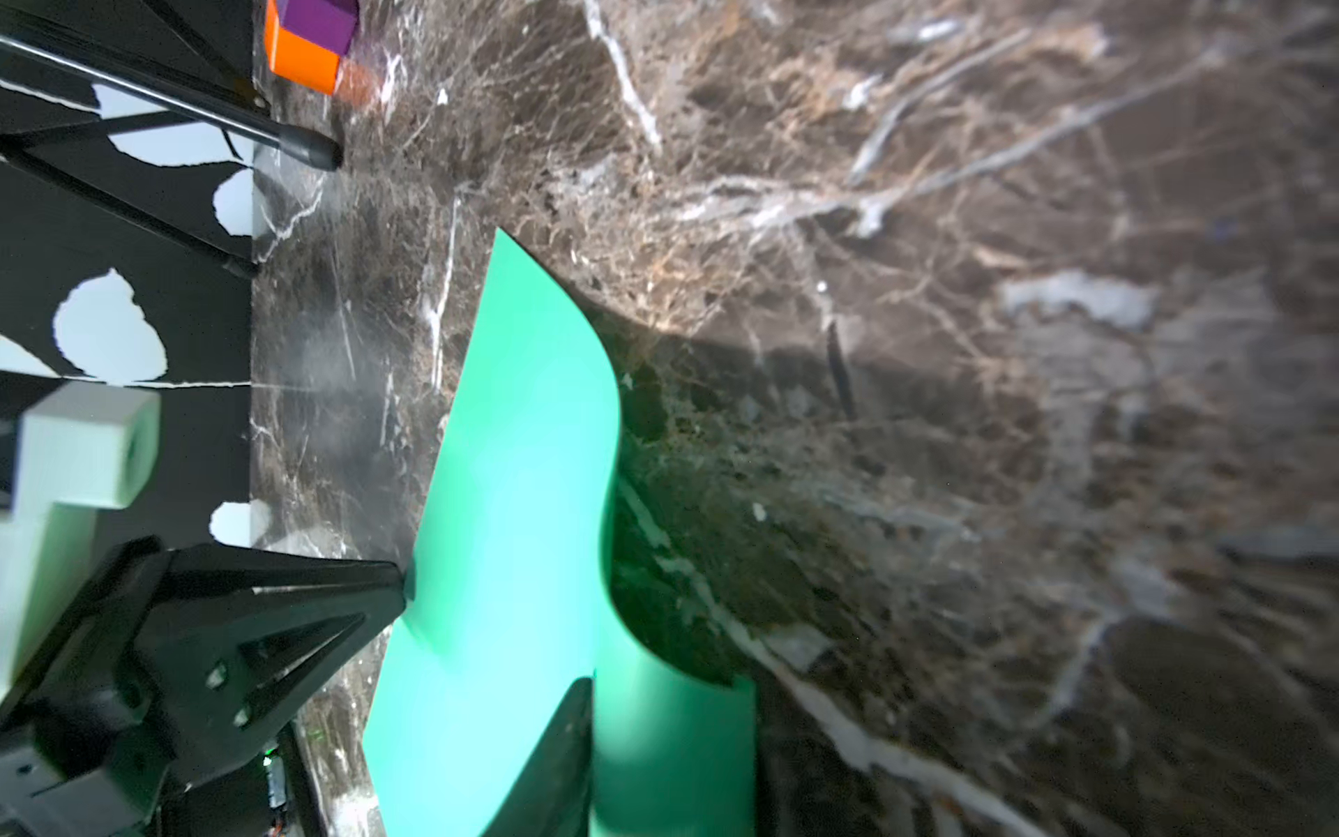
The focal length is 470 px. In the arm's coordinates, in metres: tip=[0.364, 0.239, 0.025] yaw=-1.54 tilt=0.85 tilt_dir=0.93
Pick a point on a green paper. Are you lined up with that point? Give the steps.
Green paper: pixel (509, 626)
Spot straight below the gripper: (703, 672)
Error right in the image ≈ -0.073 m
Error up in the image ≈ -0.008 m (measured parallel to the ground, though from here the point appears above the landing spot)
Image right, in the arm's axes = (cos(yaw), sin(yaw)) = (cos(-1.54), sin(-1.54)) = (0.031, -1.000)
Image up, in the arm's axes = (-sin(yaw), cos(yaw)) = (1.000, 0.031)
Move = error right × image right + error up × image up = -0.073 × (0.031, -1.000) + (-0.008) × (1.000, 0.031) = (-0.010, 0.073) m
Goal = tip + move = (0.364, 0.239) + (-0.010, 0.073) = (0.354, 0.312) m
Length of the move = √((-0.010)² + 0.073²) = 0.074 m
Lined up (within 0.02 m)? 0.074 ≥ 0.02, so no
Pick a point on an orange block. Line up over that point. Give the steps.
Orange block: pixel (304, 62)
Spot straight below the gripper: (703, 672)
Error right in the image ≈ -0.254 m
Error up in the image ≈ 0.243 m
Image right, in the arm's axes = (cos(yaw), sin(yaw)) = (cos(-1.54), sin(-1.54)) = (0.031, -1.000)
Image up, in the arm's axes = (-sin(yaw), cos(yaw)) = (1.000, 0.031)
Move = error right × image right + error up × image up = -0.254 × (0.031, -1.000) + 0.243 × (1.000, 0.031) = (0.235, 0.262) m
Goal = tip + move = (0.364, 0.239) + (0.235, 0.262) = (0.599, 0.501) m
Length of the move = √(0.235² + 0.262²) = 0.352 m
Already lined up (within 0.02 m)? 0.352 ≥ 0.02, so no
